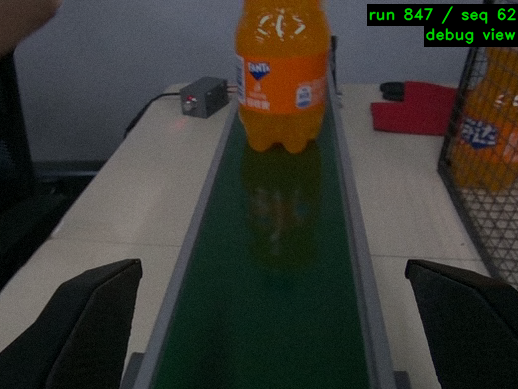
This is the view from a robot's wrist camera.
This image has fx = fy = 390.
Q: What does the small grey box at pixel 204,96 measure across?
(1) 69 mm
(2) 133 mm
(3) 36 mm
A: (1)
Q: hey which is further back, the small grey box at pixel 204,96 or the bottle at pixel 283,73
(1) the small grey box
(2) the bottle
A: (1)
